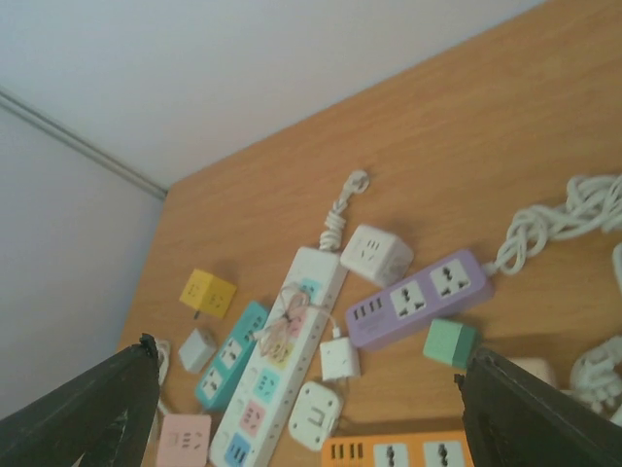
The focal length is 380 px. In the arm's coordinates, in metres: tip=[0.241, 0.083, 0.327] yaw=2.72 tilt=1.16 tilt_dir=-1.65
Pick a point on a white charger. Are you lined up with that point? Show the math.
White charger: at (374, 253)
Where the gripper would land, going straight down: (549, 451)
Gap right in the image ≈ -0.107 m
Gap up in the image ≈ 0.193 m
Image right, in the arm's axes = (cos(yaw), sin(yaw)) = (cos(2.72), sin(2.72)) = (-0.912, 0.409)
Image up, in the arm's axes = (-sin(yaw), cos(yaw)) = (-0.409, -0.912)
Move = gap right × image right + gap up × image up = -0.107 × (-0.912, 0.409) + 0.193 × (-0.409, -0.912) = (0.019, -0.220) m
New position = tip + move = (0.241, 0.083) + (0.019, -0.220) = (0.260, -0.137) m
Length of the move = √(0.019² + (-0.220)²) = 0.221 m
Lined up (within 0.02 m)? 0.221 ≥ 0.02, so no
